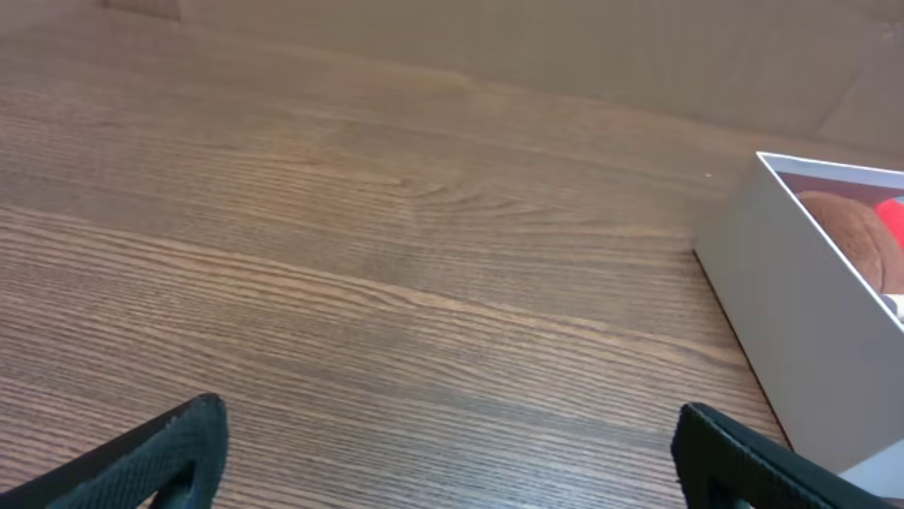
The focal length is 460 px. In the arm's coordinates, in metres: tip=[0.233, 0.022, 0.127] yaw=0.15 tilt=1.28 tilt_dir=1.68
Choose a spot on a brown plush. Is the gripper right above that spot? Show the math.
Brown plush: at (858, 232)
Spot straight below the gripper: below the picture
Offset right in the picture ≈ 0.259 m
Offset up in the picture ≈ 0.169 m
Picture right, in the arm's axes = (cos(yaw), sin(yaw)) = (cos(0.15), sin(0.15)) = (0.989, 0.149)
Picture up, in the arm's axes = (-sin(yaw), cos(yaw)) = (-0.149, 0.989)
Move = offset right × picture right + offset up × picture up = 0.259 × (0.989, 0.149) + 0.169 × (-0.149, 0.989) = (0.231, 0.206) m
New position = tip + move = (0.233, 0.022) + (0.231, 0.206) = (0.464, 0.228) m
Distance to move = √(0.231² + 0.206²) = 0.310 m
Lined up (within 0.02 m)? 0.310 ≥ 0.02, so no
